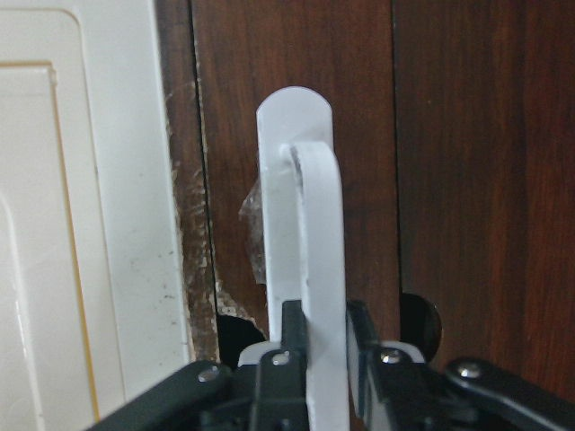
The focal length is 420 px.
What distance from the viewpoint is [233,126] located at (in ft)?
0.53

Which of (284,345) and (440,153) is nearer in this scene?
(284,345)

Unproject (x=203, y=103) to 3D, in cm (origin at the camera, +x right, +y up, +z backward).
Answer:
(-3.5, 4.2, -15.9)

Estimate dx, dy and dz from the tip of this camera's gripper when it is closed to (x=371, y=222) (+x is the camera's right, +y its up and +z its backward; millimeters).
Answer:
(21, 35, -19)

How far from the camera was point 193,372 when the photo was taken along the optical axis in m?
0.10

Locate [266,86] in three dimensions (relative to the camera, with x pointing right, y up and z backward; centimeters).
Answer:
(-1.1, 5.0, -16.3)

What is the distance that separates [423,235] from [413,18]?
91 millimetres

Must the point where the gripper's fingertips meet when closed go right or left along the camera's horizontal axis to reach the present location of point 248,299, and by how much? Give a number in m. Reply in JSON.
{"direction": "left", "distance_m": 0.030}

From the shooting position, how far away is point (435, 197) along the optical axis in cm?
18.3

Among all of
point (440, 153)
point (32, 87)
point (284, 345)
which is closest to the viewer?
point (284, 345)

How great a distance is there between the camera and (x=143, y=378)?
6.77 inches

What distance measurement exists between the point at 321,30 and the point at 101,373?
162mm

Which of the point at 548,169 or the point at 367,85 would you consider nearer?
the point at 367,85

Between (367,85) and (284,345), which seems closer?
(284,345)

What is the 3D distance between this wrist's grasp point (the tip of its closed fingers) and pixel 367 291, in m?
0.03

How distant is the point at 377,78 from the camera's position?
0.564 feet

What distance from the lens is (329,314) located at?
141 mm

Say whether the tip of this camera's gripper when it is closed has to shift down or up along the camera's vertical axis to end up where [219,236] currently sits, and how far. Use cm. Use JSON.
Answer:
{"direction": "up", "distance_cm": 3.0}

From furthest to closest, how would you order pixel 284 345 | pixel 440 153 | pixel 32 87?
pixel 440 153, pixel 32 87, pixel 284 345

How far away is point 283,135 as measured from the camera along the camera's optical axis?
6.35 inches

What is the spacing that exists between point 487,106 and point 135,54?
0.15 metres

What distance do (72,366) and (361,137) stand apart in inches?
5.85

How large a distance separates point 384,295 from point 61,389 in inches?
5.41

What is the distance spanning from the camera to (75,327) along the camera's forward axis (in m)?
0.17

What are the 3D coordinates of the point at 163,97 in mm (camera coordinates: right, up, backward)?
(-49, 44, -158)

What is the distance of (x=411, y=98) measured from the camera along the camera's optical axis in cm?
17.6
